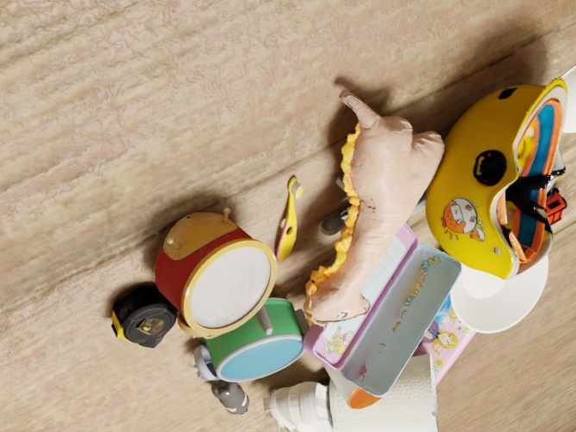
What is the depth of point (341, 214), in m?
0.959
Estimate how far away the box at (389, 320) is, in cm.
102.6
